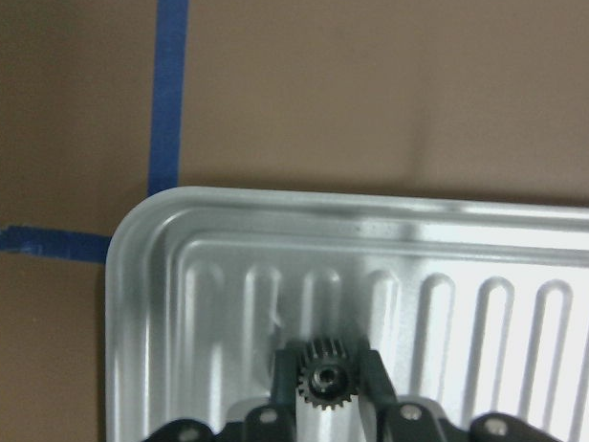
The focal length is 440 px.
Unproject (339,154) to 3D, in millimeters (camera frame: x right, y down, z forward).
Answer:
(15, -22, 150)

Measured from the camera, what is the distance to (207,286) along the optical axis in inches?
6.01

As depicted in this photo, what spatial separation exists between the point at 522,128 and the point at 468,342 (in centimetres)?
7.6

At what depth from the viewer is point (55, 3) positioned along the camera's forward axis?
0.142m

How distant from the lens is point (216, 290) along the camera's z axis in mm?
153

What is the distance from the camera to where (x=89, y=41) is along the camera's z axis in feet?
0.472

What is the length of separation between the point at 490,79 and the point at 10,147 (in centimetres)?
16.2

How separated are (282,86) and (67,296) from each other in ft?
0.342

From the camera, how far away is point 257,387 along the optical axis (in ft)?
0.520

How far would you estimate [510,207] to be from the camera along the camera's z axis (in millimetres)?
142

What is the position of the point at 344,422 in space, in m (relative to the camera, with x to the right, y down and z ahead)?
(0.018, 0.072, 0.160)

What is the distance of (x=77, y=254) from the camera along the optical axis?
0.506 feet

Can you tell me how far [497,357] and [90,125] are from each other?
6.34 inches

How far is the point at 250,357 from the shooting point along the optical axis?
0.514 ft

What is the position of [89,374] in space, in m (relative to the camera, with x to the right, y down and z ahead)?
(-0.074, 0.056, 0.161)

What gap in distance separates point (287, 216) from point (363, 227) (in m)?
0.026

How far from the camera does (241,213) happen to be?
0.148 meters

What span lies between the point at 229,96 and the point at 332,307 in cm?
8.0
